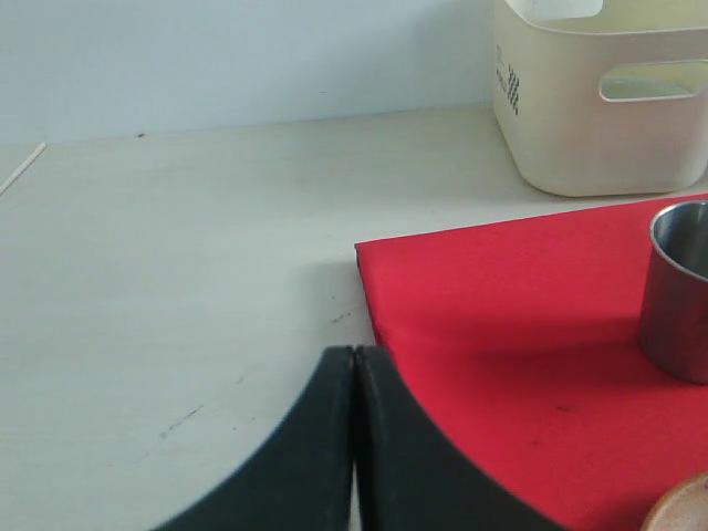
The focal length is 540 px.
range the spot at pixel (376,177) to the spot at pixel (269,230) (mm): 126
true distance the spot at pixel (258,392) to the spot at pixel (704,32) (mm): 384
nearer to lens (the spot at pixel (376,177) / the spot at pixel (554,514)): spot at pixel (554,514)
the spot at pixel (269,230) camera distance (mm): 478
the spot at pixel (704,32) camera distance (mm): 379
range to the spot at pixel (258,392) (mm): 332
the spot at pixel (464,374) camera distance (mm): 317
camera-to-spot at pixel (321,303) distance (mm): 392
